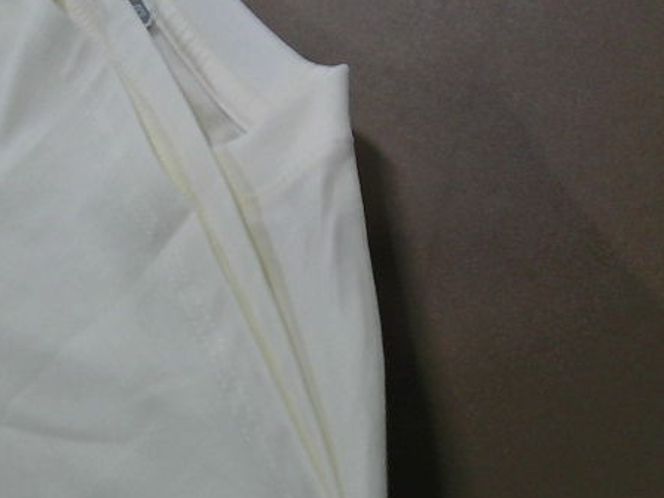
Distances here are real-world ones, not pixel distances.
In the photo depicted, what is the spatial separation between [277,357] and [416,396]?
43 mm

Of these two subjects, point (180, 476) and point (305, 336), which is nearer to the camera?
point (305, 336)

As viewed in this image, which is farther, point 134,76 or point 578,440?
point 134,76

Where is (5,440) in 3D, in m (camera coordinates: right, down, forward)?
(-0.116, 0.068, 0.239)

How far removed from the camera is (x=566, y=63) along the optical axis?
195 mm

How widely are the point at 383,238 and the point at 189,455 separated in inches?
3.48

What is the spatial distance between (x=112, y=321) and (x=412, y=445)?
0.11 m

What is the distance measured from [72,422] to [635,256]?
0.18m

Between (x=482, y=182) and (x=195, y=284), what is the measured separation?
0.09 meters

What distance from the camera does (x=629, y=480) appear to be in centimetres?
17.9

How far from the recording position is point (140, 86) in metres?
0.24

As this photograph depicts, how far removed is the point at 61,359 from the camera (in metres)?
0.23

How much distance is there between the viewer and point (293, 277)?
0.624 ft

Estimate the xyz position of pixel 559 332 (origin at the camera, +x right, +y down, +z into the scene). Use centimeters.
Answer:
(6.1, 2.3, 18.8)

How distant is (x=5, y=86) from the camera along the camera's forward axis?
0.842 ft

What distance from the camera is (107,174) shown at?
0.24 m

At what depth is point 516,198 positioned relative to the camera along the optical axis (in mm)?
196

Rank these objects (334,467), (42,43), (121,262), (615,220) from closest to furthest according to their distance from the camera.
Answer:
(334,467)
(615,220)
(121,262)
(42,43)

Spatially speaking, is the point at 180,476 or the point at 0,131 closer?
the point at 180,476

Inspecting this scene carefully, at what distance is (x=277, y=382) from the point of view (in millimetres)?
189

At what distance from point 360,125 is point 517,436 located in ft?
0.33

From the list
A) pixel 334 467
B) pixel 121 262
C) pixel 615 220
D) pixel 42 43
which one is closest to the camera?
pixel 334 467

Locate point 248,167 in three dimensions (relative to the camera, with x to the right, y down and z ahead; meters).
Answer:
(-0.026, -0.025, 0.211)
